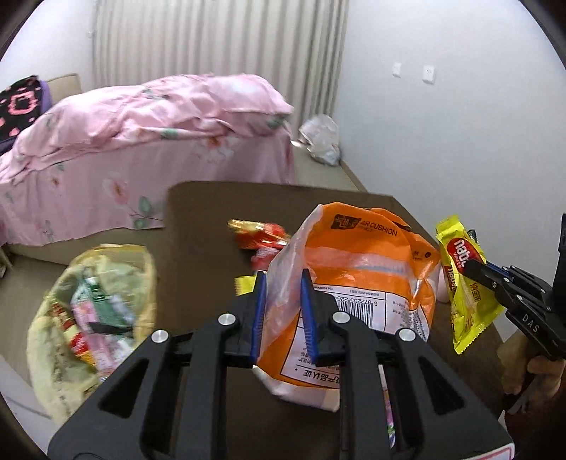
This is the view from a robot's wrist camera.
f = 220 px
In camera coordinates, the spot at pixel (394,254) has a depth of 146 mm.
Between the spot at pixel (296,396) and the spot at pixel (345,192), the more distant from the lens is the spot at pixel (345,192).
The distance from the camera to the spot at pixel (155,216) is 548 mm.
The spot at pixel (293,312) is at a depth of 103 mm.
